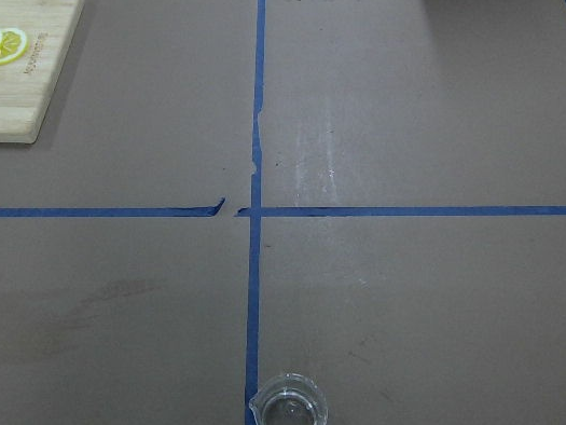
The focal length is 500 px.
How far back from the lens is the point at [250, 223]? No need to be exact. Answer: roughly 480 mm
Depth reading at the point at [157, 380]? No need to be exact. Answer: roughly 402 mm
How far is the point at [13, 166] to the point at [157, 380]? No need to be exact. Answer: roughly 278 mm
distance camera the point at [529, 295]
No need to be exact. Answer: roughly 449 mm
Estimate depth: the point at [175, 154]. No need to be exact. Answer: roughly 522 mm
